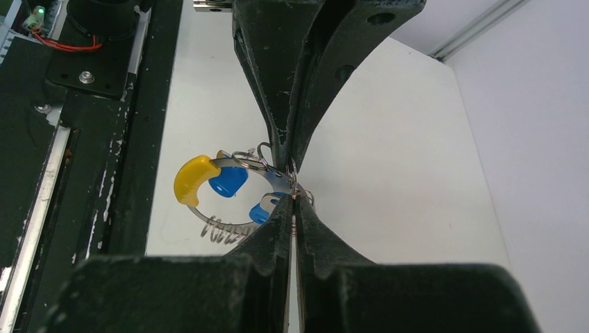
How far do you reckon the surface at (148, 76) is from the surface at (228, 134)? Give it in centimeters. Estimated: 12.4 centimeters.
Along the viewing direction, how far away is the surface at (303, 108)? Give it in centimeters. The camera is 13.0 centimeters from the surface at (303, 108).
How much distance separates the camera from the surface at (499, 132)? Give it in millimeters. 689 millimeters from the camera.
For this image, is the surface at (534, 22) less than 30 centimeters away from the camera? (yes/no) No.
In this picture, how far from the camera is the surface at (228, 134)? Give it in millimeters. 405 millimeters from the camera.
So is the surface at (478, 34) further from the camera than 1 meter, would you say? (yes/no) No.
